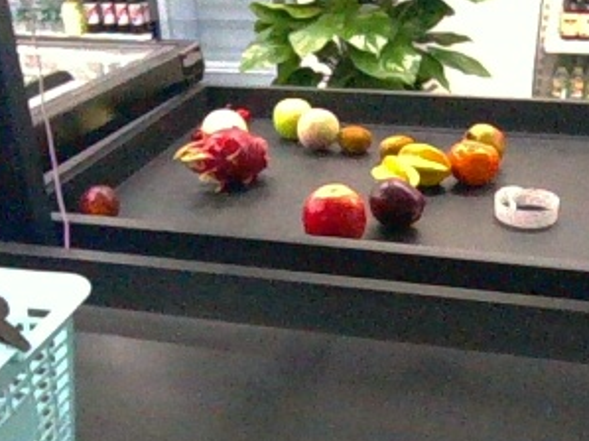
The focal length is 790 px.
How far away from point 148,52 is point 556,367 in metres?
1.11

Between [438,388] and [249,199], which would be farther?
[249,199]

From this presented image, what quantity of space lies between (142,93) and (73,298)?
979 mm

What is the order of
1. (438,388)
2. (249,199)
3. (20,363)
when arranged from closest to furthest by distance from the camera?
1. (20,363)
2. (438,388)
3. (249,199)

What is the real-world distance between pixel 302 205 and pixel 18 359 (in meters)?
0.73

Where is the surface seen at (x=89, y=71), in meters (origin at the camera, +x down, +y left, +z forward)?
(-0.274, 0.379, 1.534)

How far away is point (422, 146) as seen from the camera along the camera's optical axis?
53.03 inches

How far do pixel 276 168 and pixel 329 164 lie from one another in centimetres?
9.6

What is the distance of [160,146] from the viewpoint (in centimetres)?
153.8

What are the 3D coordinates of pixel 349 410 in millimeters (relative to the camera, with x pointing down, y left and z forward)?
(196, -57, 794)

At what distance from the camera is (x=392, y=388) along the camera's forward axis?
32.45 inches

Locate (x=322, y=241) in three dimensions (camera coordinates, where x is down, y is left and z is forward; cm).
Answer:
(2.7, -3.5, 98.3)

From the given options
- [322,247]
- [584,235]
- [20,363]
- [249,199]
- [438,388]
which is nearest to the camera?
[20,363]

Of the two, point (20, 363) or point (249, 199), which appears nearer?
point (20, 363)

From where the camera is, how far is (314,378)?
847 mm

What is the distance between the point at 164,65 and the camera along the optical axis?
162.7 cm

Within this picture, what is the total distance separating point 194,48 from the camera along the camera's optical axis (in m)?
1.72

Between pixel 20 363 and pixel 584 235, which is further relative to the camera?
pixel 584 235

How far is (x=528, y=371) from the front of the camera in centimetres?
84.1

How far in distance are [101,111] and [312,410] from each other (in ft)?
2.75

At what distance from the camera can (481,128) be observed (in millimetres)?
1389

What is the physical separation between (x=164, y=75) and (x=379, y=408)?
1.03 metres

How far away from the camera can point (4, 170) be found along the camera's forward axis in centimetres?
107.1
